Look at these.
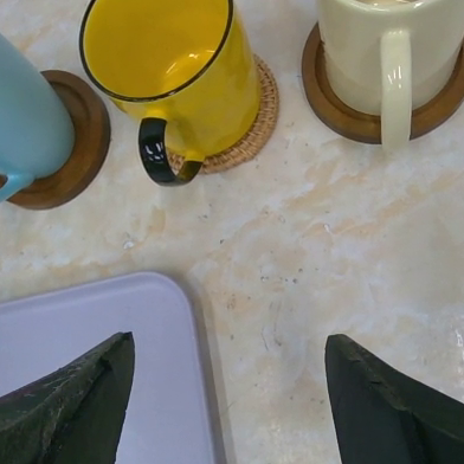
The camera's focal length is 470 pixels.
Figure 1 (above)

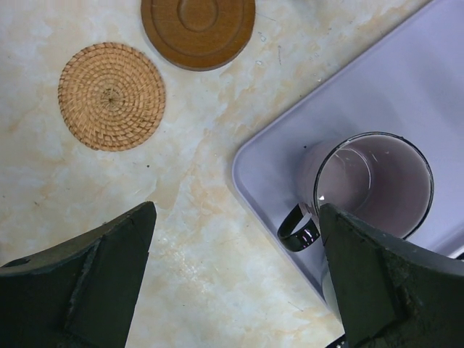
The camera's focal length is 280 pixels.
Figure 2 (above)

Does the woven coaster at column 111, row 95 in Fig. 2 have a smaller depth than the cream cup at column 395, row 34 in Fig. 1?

No.

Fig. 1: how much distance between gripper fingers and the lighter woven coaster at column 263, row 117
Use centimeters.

~20.7 cm.

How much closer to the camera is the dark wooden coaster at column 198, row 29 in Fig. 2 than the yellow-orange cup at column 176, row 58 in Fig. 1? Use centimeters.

4.6 cm.

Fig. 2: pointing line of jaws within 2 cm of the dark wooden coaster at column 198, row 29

No.

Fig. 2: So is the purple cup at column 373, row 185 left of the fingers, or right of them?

Right.

